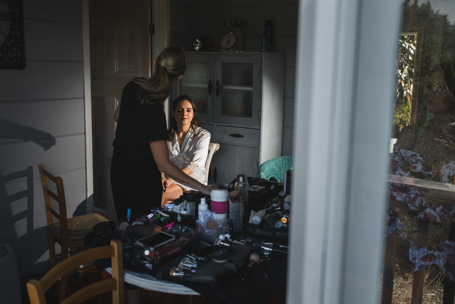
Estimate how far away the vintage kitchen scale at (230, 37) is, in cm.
360.9
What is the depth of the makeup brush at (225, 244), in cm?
144.9
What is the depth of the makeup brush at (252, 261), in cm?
132.6
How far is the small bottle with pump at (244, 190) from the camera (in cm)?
174.8
